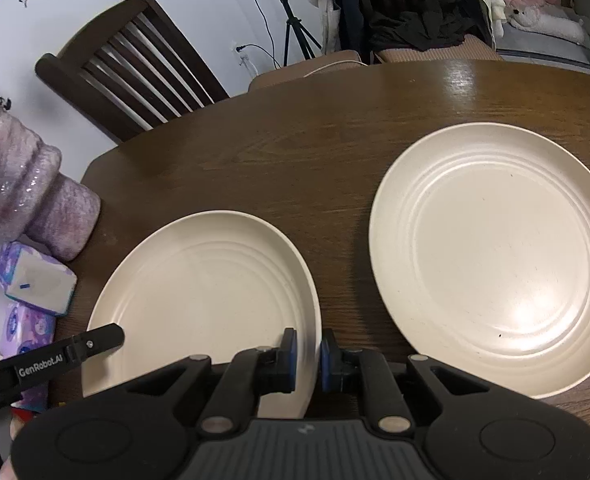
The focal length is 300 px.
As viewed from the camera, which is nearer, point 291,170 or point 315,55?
point 291,170

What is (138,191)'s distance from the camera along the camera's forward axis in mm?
355

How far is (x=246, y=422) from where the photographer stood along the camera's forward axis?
0.055m

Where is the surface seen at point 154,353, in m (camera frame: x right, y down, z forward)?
(-0.096, 0.074, 0.178)

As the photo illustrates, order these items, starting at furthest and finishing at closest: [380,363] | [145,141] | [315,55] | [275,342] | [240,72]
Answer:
[315,55] → [240,72] → [145,141] → [275,342] → [380,363]

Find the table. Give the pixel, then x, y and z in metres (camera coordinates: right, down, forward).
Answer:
(306, 143), at (0.011, -0.095, 0.285)

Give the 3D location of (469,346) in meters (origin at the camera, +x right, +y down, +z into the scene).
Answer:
(0.107, 0.063, 0.154)

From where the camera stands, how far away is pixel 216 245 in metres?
0.202

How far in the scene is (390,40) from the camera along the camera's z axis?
0.746m

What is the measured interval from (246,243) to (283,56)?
1451 millimetres

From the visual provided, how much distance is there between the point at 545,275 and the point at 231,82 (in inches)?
48.48

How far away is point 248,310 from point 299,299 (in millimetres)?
34

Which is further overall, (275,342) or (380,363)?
(275,342)

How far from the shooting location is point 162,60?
25.79 inches

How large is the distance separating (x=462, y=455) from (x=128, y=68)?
31.92 inches

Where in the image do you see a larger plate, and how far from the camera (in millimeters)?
(497, 256), 171 millimeters

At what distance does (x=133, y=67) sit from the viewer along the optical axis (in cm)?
56.9

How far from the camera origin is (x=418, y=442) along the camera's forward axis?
1.85 inches

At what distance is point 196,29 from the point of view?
862 millimetres
